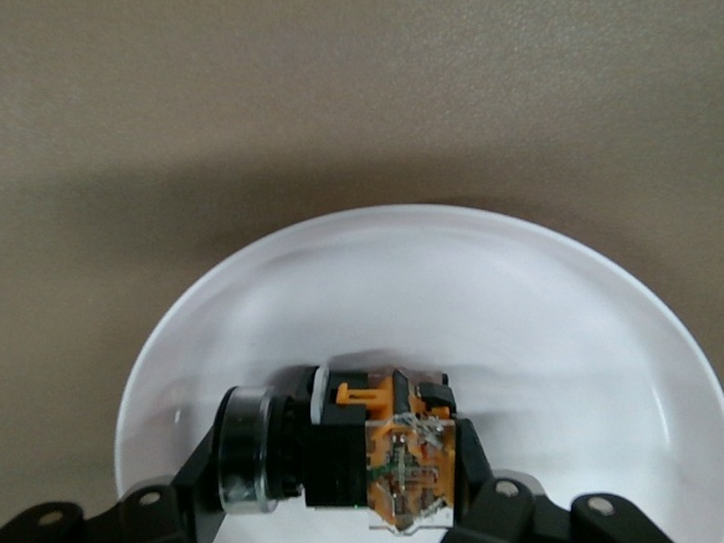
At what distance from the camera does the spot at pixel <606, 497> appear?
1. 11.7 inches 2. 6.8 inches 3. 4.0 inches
3
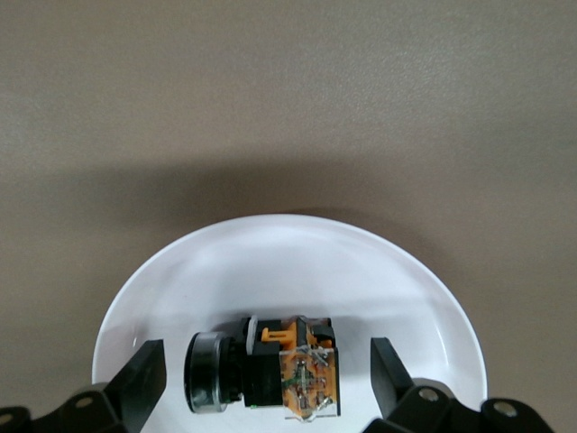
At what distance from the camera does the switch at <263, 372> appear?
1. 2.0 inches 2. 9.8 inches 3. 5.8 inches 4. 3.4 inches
3
